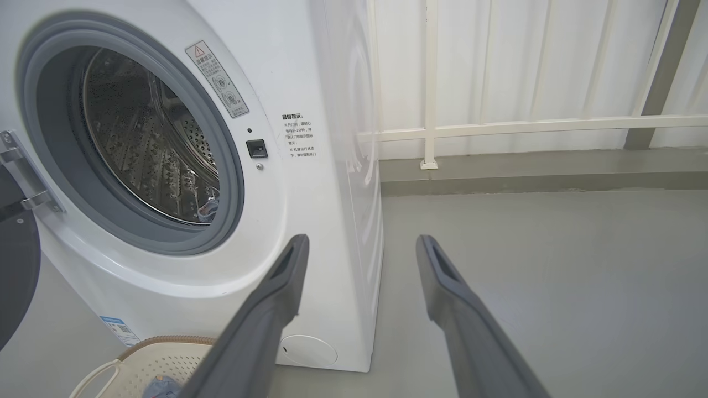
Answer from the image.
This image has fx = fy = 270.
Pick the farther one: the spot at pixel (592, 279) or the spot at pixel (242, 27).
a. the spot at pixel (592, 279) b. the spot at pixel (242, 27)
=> a
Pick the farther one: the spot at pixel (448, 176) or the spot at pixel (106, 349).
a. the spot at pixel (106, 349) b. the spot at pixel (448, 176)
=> b
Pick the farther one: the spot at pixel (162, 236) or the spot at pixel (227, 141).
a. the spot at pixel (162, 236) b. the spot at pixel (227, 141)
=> a
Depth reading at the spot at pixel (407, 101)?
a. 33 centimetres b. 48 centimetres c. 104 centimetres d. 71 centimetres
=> c
